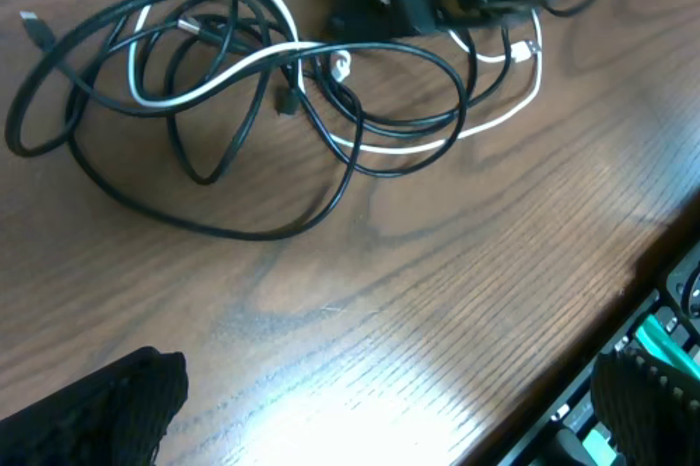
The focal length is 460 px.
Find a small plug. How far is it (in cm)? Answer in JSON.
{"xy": [39, 31], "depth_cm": 27.5}
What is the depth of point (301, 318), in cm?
28.6
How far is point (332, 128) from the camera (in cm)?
31.8
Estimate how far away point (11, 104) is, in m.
0.26
